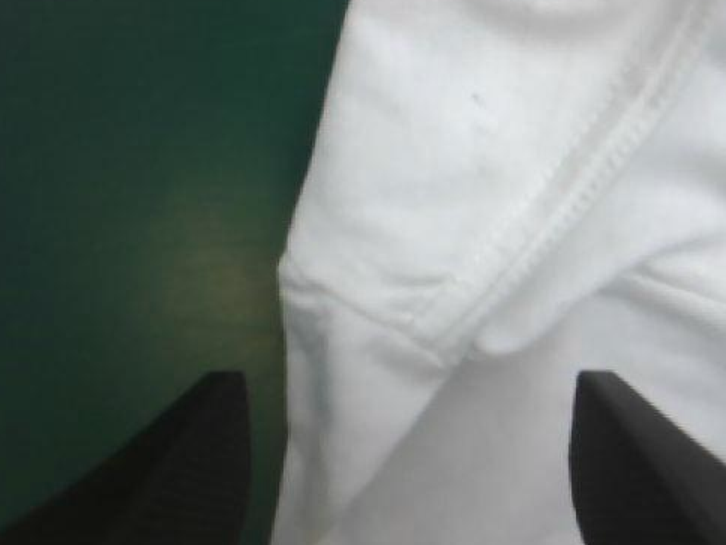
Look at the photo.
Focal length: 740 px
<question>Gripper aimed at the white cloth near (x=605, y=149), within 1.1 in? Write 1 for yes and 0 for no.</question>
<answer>0</answer>
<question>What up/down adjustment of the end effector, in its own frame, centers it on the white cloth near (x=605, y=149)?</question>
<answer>up by 1.5 in</answer>
